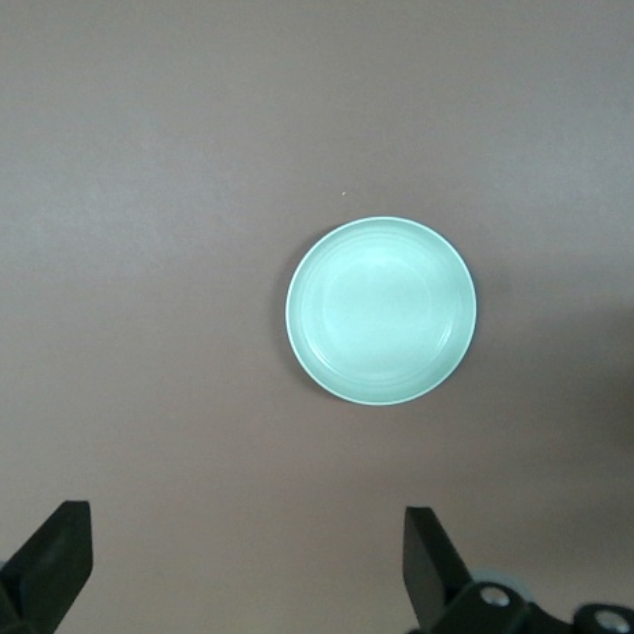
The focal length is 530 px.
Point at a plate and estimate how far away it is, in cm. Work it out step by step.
Location: (383, 313)
Edges: (284, 311), (476, 311)
Size in pixels = 476 - 284 = 192 px
Actual size ≈ 18.7 cm
Depth = focal length · actual size / size in pixels = 530 · 18.7 / 192 = 51.6 cm
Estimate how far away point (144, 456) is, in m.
0.569
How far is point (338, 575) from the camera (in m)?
0.576
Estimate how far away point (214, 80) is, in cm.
51.0
